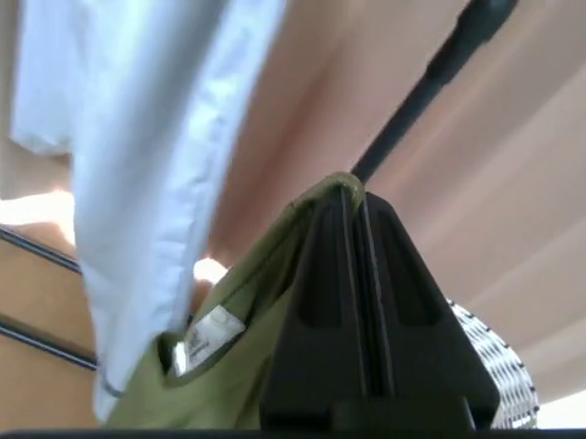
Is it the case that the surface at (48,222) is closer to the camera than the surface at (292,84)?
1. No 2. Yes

1

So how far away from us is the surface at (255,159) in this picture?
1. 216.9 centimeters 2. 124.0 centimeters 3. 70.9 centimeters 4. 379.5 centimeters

3

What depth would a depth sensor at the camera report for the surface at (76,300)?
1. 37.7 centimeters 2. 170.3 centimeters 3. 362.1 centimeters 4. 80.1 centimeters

4

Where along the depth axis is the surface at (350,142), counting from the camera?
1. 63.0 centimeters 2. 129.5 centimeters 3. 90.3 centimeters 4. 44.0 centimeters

1

